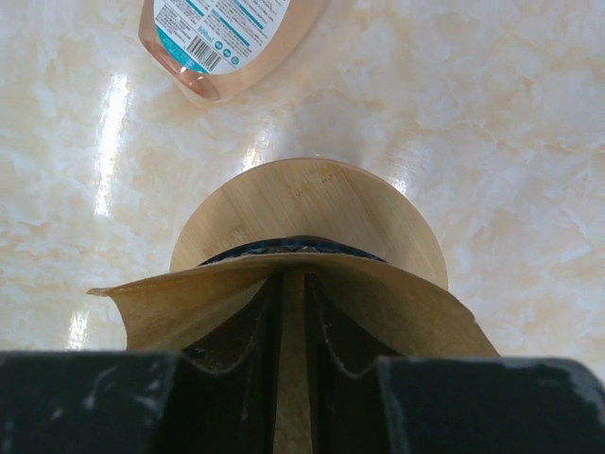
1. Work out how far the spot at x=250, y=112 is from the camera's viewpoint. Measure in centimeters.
Around 27.4 cm.
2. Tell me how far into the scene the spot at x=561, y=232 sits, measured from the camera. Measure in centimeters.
Around 29.1 cm.
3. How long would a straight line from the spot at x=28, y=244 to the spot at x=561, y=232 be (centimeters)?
Around 44.5 cm.
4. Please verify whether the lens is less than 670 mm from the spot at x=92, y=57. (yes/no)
Yes.
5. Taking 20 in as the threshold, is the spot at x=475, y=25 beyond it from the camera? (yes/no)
No.
